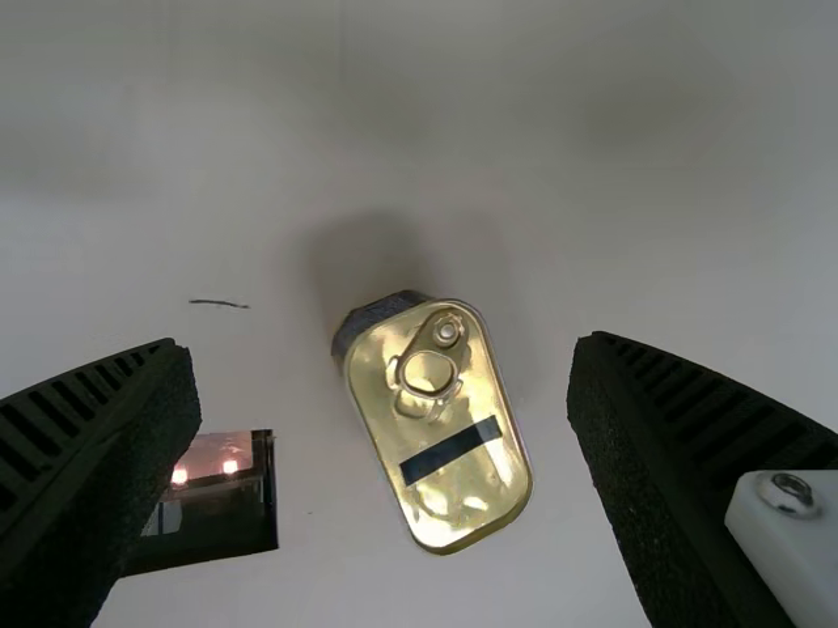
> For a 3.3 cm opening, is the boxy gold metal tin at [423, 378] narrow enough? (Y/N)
N
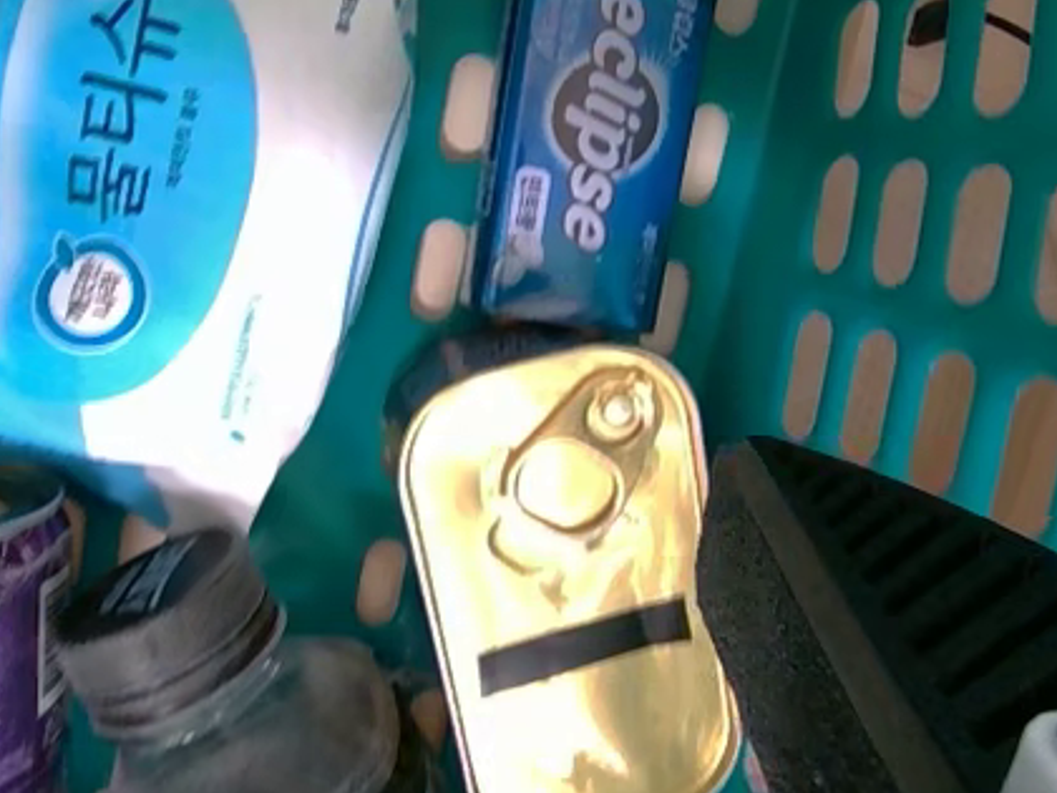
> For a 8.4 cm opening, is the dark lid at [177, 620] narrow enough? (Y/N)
Y
